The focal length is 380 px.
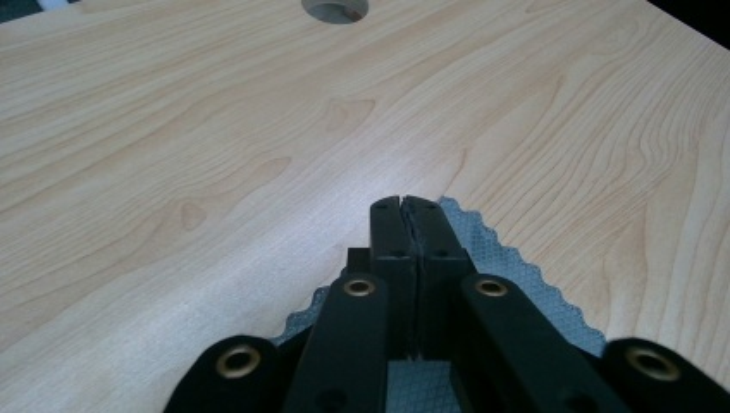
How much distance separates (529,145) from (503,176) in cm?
3.4

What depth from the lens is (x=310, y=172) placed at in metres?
0.20

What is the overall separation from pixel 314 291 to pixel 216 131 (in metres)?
0.11

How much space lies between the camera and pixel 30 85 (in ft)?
0.67

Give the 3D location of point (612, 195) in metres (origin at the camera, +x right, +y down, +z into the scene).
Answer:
(0.148, -0.007, 0.223)

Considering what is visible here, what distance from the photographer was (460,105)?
0.796ft

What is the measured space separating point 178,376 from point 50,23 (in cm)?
23.1

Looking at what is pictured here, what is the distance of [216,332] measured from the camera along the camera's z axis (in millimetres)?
158

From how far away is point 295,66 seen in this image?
24.0 cm

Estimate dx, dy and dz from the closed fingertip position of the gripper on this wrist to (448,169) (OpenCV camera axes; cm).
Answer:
(3.8, -2.9, 10.2)

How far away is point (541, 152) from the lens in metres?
0.23

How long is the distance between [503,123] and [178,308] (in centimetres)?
21.2

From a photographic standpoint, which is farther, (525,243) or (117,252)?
(525,243)

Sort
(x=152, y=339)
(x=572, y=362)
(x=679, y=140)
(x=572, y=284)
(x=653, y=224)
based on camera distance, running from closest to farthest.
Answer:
(x=572, y=362) → (x=152, y=339) → (x=572, y=284) → (x=653, y=224) → (x=679, y=140)

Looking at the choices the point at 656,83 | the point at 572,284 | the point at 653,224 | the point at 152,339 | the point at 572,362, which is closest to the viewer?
the point at 572,362

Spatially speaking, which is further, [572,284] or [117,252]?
[572,284]

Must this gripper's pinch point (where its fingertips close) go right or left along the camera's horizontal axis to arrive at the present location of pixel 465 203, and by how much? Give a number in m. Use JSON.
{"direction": "right", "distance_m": 0.046}

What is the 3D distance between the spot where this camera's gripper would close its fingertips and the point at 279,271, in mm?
82

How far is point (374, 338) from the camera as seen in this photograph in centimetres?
6.0

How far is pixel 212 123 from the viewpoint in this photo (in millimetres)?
210

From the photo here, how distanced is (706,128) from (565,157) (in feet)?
0.41

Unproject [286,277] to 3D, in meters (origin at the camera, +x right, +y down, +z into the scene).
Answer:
(-0.036, 0.033, 0.173)

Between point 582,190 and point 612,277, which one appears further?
point 582,190

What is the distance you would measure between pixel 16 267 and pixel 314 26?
0.708 ft

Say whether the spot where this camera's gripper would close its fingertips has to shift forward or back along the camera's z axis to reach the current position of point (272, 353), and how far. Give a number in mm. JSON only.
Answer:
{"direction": "back", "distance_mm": 53}

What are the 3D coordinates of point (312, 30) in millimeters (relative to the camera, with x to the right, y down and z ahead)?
(-37, -123, 259)

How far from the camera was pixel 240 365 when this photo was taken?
60 mm
